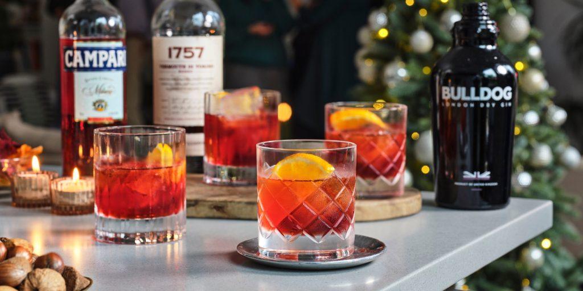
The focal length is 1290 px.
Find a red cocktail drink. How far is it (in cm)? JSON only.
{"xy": [372, 143], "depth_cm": 130.3}
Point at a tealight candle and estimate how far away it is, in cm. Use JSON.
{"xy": [32, 187], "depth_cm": 133.3}
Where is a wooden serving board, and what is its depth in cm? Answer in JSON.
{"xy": [247, 202], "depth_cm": 127.4}
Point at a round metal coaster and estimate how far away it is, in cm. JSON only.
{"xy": [353, 260], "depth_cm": 106.1}
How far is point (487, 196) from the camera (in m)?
1.313
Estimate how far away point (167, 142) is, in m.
1.165
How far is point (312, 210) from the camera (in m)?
1.082
